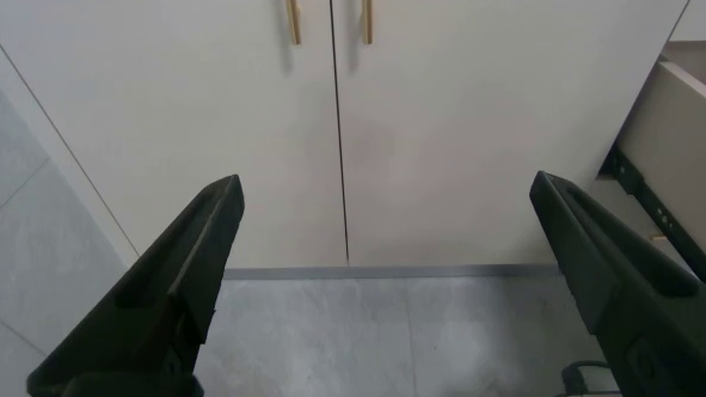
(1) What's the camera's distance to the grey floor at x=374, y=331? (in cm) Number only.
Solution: 76
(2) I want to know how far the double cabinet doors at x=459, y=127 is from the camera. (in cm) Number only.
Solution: 54
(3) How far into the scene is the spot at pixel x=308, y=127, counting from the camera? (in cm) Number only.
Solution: 53
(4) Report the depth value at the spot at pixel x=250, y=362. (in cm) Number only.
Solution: 73
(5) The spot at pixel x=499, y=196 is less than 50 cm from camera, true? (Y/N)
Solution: N
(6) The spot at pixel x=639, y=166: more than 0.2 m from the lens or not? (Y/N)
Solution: Y
